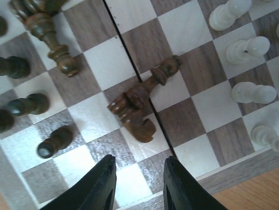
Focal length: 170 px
Before approaching the cream-coloured chessmen seen at <248, 48>, how far must I move horizontally and vertically to be lined up?
A. left 6.3 cm, then up 5.6 cm
B. left 6.3 cm, then down 5.6 cm
C. right 6.3 cm, then up 5.6 cm
D. right 6.3 cm, then down 5.6 cm
Answer:
C
Shift needed to aim at the dark brown wooden chessmen seen at <26, 105>, excluding any forward motion?
A. left 7.2 cm, then up 2.4 cm
B. right 7.2 cm, then down 2.4 cm
C. right 7.2 cm, then up 2.4 cm
D. left 7.2 cm, then down 2.4 cm
Answer:
A
Moving forward 0.99 cm along where it's aimed, does the hand stay short of the dark brown wooden chessmen seen at <26, 105>?
A. No
B. Yes
Answer:
B
Forward gap along the approach axis between gripper tips and the cream-coloured chessmen seen at <248, 48>?
A. 1.7 cm
B. 3.5 cm
Answer:
B
